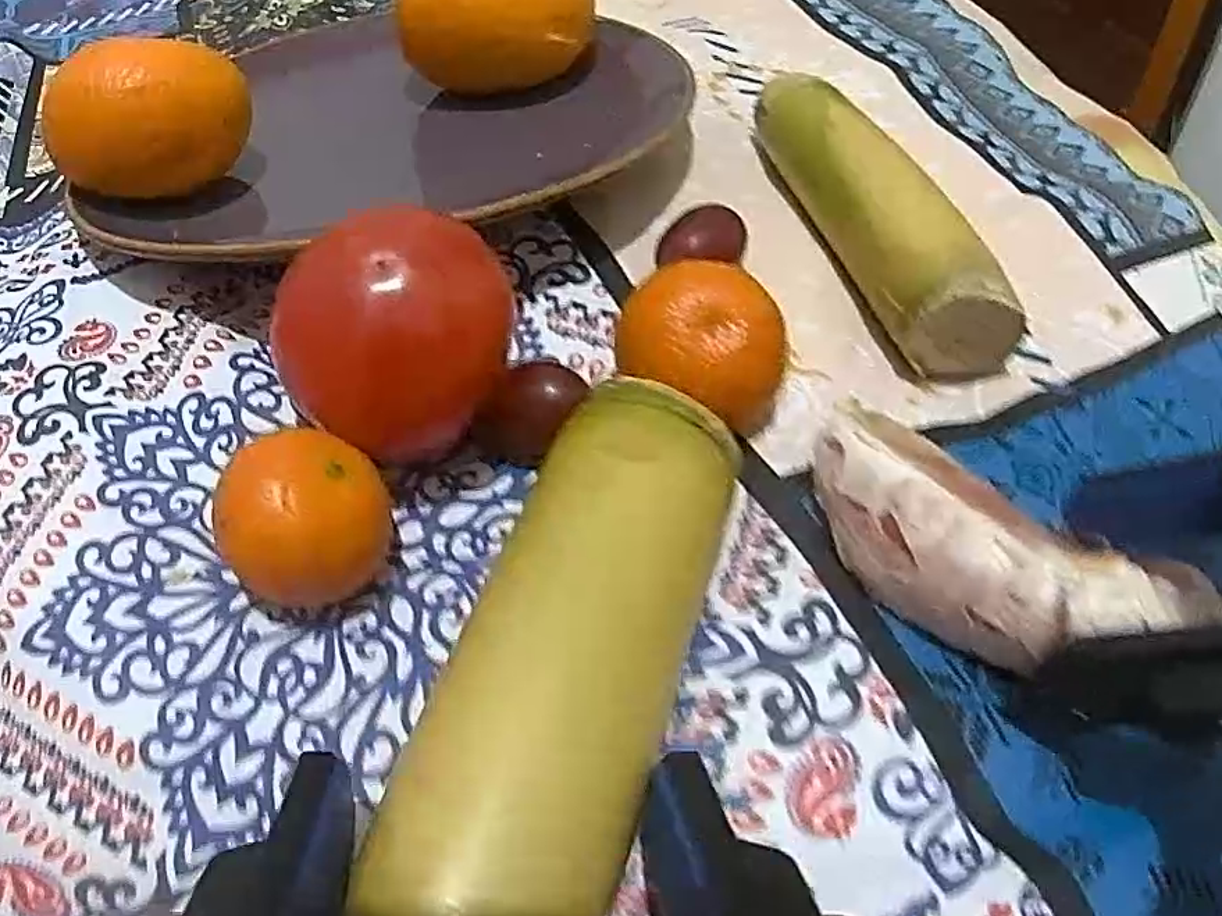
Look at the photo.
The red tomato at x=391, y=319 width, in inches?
around 1.7 in
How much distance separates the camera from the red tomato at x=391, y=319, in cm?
around 14.4 cm
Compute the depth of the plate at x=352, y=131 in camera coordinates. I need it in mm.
around 247 mm
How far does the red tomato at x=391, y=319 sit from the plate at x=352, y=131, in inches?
around 5.7 in
